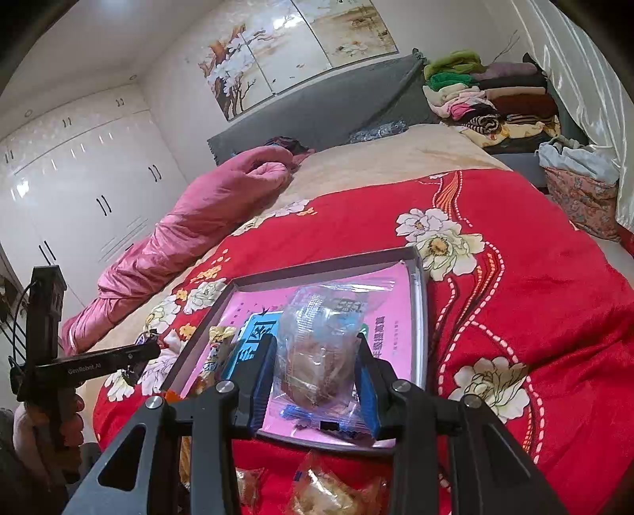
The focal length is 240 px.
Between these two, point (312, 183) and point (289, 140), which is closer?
point (312, 183)

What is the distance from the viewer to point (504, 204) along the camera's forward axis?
29.5 centimetres

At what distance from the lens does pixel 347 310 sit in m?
0.115

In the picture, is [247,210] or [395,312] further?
[247,210]

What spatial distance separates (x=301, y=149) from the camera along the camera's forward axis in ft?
5.956

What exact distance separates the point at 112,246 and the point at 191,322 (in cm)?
228.4

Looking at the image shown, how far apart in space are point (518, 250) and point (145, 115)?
11.801 ft

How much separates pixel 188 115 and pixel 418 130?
2.459 m

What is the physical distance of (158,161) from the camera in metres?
2.247

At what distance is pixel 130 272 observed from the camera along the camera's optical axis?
663 millimetres

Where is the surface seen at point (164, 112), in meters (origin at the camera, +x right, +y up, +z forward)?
(-1.866, 2.052, 2.066)

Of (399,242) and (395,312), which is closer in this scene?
(395,312)

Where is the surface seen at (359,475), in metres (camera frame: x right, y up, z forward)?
(0.031, -0.135, 0.123)

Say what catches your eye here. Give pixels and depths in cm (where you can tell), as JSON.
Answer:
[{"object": "pink quilt", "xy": [186, 234], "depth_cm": 75.1}, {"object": "clear pastry bag", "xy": [320, 348]}]

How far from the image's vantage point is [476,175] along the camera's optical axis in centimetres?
41.2

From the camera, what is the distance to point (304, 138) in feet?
5.993

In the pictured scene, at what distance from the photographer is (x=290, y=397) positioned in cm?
9.7

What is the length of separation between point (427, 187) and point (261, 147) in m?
1.065
